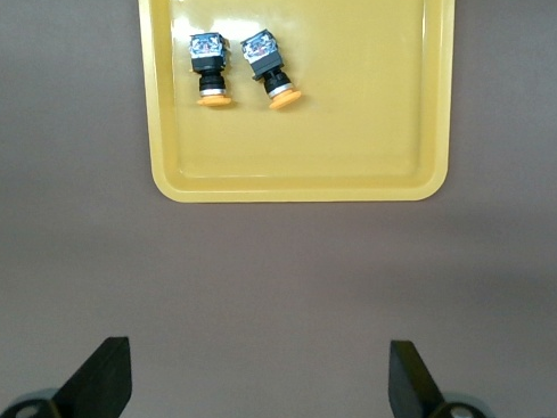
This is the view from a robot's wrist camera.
Quick one: depth of the yellow tray at pixel (382,84) in meters?

0.491

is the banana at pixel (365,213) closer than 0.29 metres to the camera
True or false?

Not found.

Give me the range from the camera to point (328,183). I need it in meters.

0.518

